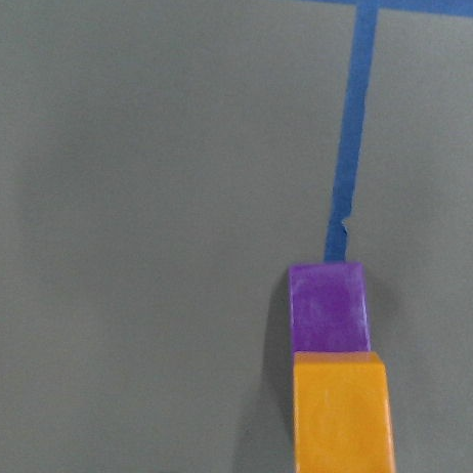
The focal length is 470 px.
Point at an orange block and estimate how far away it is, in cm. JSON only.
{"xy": [342, 422], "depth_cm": 14.5}
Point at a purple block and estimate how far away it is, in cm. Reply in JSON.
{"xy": [329, 319], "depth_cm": 18.4}
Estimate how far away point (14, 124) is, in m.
0.223
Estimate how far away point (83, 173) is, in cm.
22.2
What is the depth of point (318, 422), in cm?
14.6
